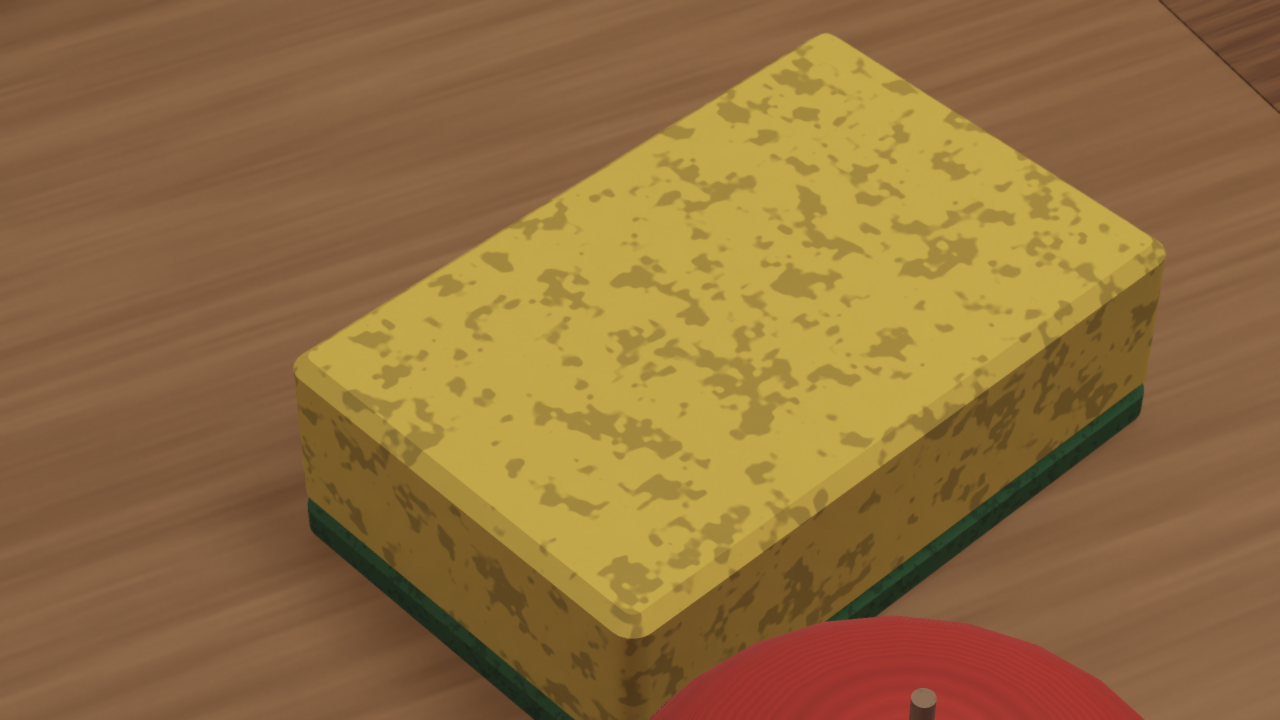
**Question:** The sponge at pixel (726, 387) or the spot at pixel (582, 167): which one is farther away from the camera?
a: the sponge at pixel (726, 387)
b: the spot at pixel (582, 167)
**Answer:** b

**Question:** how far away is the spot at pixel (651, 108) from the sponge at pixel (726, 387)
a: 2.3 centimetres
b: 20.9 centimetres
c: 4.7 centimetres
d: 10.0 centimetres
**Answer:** d

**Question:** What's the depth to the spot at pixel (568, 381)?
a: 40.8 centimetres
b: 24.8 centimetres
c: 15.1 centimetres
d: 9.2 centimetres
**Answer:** a

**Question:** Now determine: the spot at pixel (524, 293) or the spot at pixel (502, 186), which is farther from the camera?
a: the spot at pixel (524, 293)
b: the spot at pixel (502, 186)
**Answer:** b

